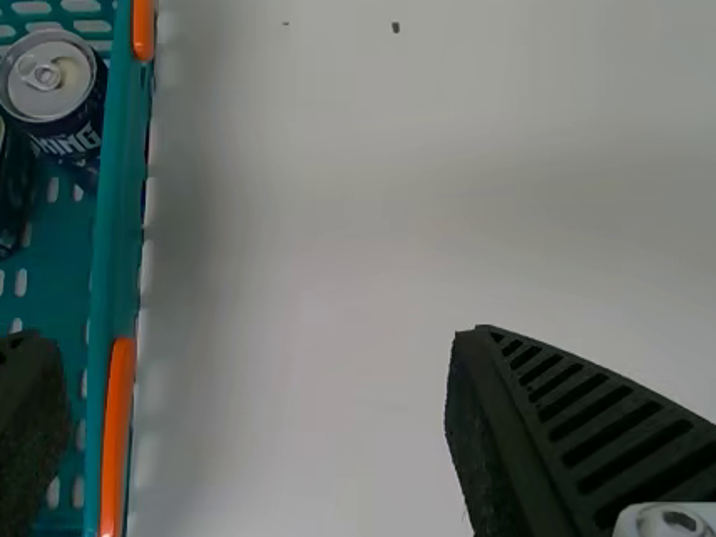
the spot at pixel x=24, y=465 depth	9 cm
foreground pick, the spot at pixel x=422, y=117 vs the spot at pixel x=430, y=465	the spot at pixel x=430, y=465
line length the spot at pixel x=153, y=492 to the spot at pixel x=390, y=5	27 cm
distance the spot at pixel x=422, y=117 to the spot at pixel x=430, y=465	17 cm
